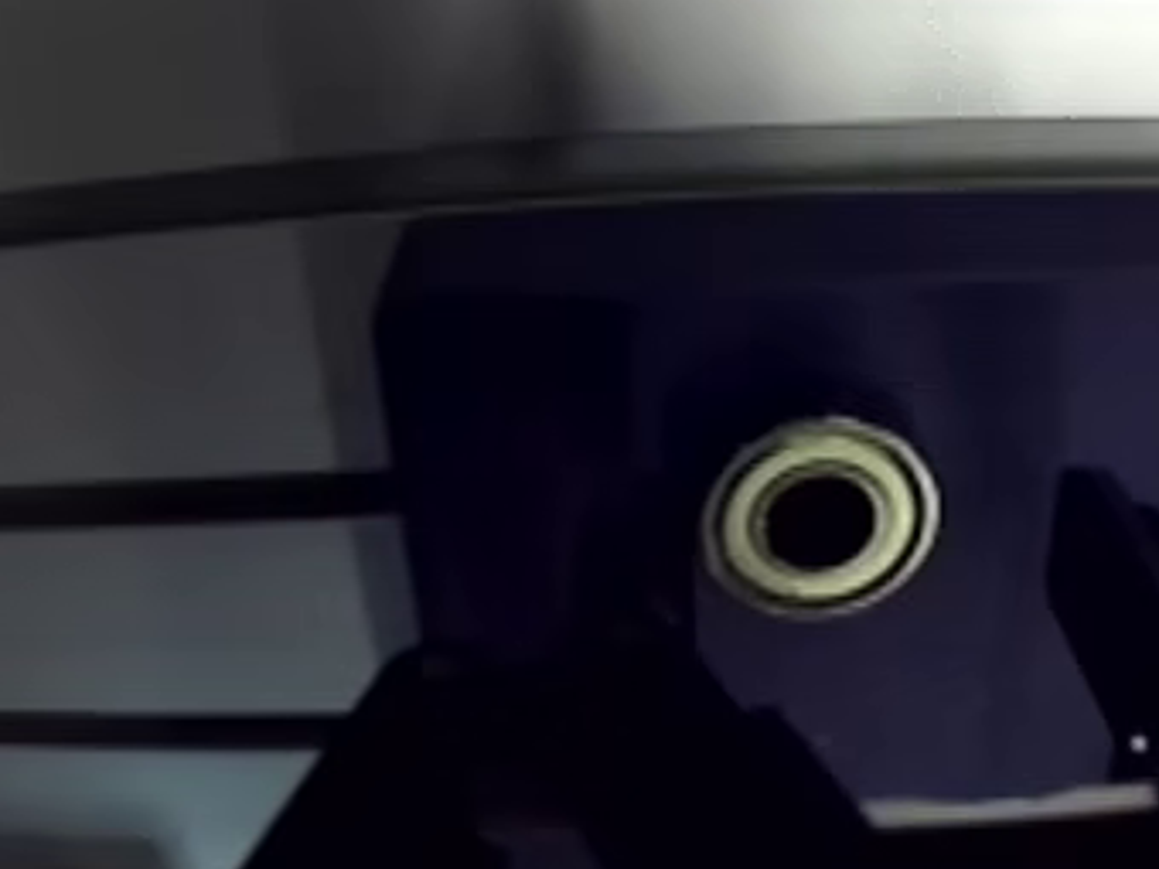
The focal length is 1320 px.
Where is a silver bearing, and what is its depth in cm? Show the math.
Position in the image: (826, 499)
Endpoints: (703, 516), (939, 516)
Apparent size = 939 - 703 = 236 px
Physical size: about 3.3 cm
Depth = focal length * physical size / apparent size = 1320 * 3.3 / 236 = 18.5 cm
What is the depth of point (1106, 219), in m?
0.169
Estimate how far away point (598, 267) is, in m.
0.161
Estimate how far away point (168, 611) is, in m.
0.209
